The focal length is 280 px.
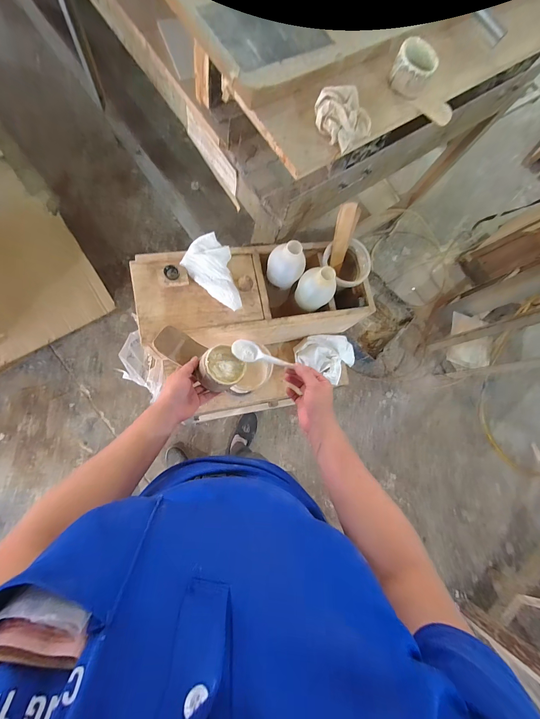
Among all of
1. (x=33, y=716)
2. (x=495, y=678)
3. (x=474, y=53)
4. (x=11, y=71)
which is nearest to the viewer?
(x=33, y=716)

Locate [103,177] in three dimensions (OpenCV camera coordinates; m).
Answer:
(-0.812, -0.888, 1.377)

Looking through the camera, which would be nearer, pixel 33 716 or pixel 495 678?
pixel 33 716

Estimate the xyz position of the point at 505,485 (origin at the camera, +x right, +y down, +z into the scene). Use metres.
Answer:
(1.282, 0.687, 1.532)

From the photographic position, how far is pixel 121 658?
140mm

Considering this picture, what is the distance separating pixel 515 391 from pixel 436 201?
45.49 inches

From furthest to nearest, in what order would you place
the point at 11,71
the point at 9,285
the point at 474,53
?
the point at 11,71, the point at 9,285, the point at 474,53

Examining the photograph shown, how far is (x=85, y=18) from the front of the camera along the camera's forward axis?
124.1cm

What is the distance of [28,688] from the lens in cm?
13.4

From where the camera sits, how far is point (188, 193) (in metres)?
1.444

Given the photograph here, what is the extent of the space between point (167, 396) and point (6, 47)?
2118mm

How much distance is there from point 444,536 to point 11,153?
2818 mm

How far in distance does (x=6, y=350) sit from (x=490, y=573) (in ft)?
7.864

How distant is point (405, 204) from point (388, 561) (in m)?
1.637

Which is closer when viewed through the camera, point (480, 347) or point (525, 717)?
point (525, 717)

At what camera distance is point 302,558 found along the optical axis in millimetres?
233

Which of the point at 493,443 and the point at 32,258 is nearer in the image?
the point at 32,258

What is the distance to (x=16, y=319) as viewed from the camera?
110.5 centimetres

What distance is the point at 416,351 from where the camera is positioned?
1.547 meters

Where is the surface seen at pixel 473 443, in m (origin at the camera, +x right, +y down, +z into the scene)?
(1.120, 0.463, 1.555)

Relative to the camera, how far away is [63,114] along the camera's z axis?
4.597 feet

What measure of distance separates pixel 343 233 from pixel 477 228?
5.100ft

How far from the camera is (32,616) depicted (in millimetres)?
145
